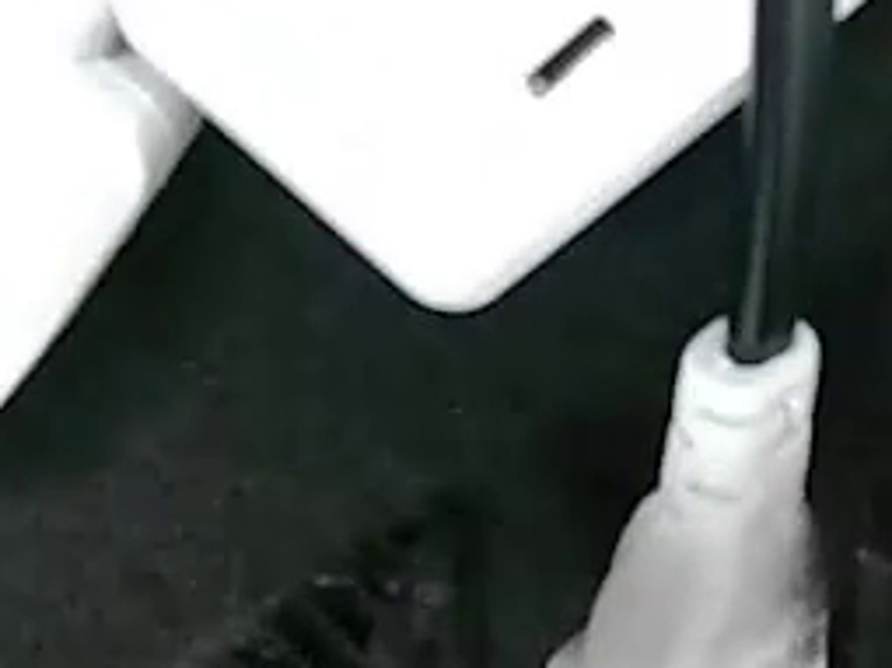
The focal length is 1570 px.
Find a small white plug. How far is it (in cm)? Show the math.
Location: (697, 645)
Endpoints: (629, 521), (825, 607)
Size in the image = √((825 − 629)² + (607 − 521)²) = 214 px
True size ≈ 1.8 cm
Distance from the camera = focal length × true size / size in the image = 1570 × 1.8 / 214 = 13.2 cm
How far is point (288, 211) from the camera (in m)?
0.12
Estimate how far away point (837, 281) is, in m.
0.12
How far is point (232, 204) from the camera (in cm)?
12.3
